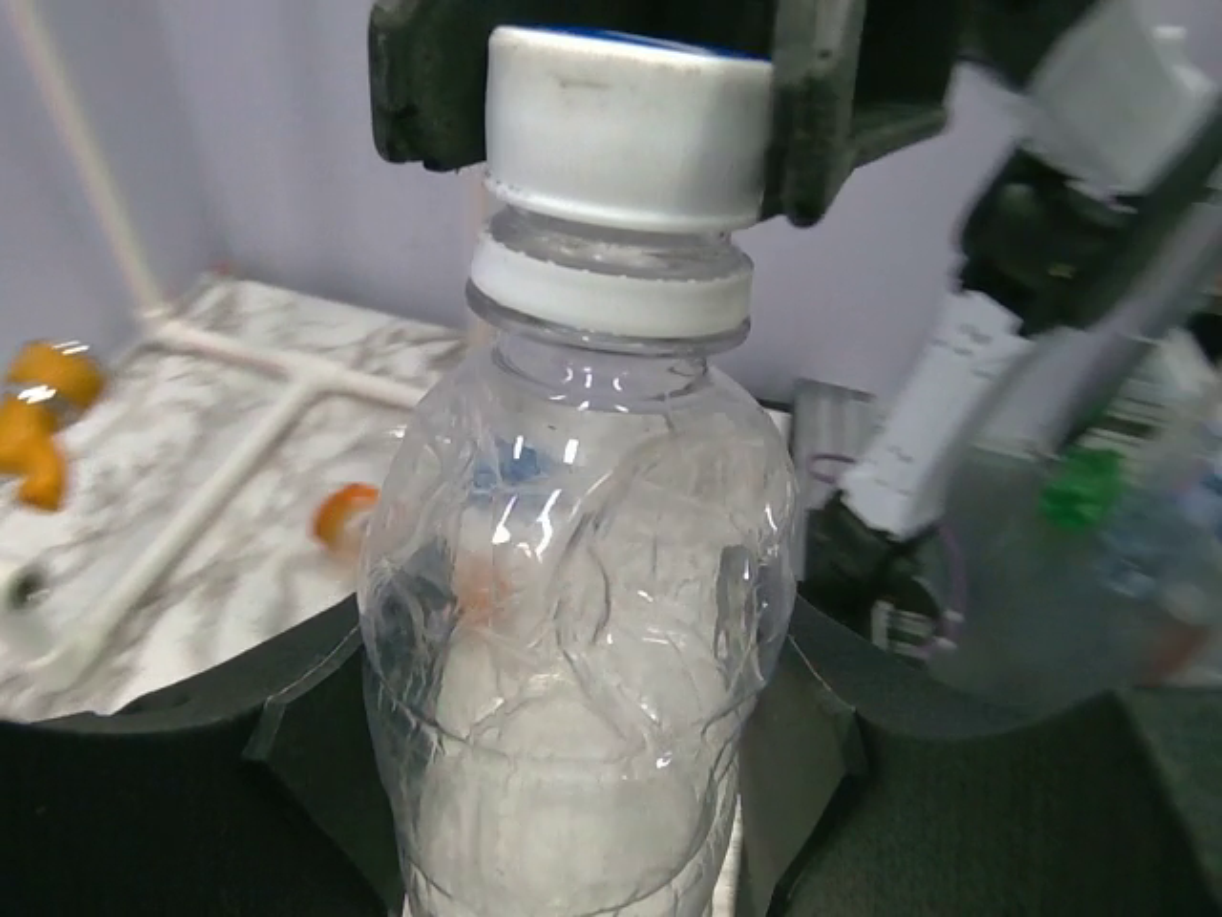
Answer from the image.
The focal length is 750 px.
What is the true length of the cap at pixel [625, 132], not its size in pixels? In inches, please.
About 1.1 in.
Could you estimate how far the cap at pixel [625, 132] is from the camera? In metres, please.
Roughly 0.067 m from the viewpoint.
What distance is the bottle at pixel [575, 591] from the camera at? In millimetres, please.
80 mm.
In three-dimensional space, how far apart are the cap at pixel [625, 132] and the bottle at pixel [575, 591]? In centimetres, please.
Looks like 4.5 cm.
